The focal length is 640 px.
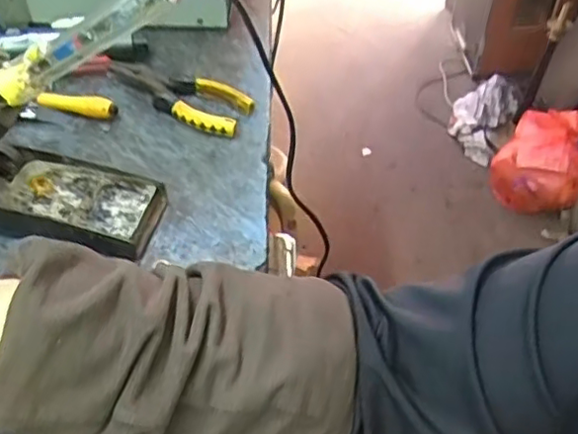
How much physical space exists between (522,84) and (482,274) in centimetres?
203.1

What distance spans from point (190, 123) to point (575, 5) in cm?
181.2

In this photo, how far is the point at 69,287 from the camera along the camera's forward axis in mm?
308

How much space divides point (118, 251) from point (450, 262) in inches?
51.66

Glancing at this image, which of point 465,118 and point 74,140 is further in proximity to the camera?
point 465,118

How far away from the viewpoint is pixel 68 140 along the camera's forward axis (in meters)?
0.575

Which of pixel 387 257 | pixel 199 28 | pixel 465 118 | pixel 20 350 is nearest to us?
pixel 20 350

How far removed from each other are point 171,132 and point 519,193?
1.284 metres

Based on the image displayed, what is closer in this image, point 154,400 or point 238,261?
point 154,400

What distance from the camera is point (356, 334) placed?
370mm

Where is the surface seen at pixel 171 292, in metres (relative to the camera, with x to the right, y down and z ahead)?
(-0.062, 0.040, 0.338)

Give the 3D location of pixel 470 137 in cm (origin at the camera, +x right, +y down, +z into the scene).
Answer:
(58.2, -25.3, 202.6)

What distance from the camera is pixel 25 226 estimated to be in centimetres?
47.5

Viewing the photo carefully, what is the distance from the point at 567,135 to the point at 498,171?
198 millimetres

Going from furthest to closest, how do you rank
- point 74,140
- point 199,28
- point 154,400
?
point 199,28, point 74,140, point 154,400

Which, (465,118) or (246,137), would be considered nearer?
(246,137)

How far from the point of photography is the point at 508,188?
5.491 feet

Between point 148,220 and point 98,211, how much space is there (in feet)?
0.139

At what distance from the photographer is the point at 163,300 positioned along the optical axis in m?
0.331

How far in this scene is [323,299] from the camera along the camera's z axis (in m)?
0.388

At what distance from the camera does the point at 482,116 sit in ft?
6.775

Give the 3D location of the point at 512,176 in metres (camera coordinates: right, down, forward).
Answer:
(0.597, -0.108, 1.692)

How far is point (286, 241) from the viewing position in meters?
0.531
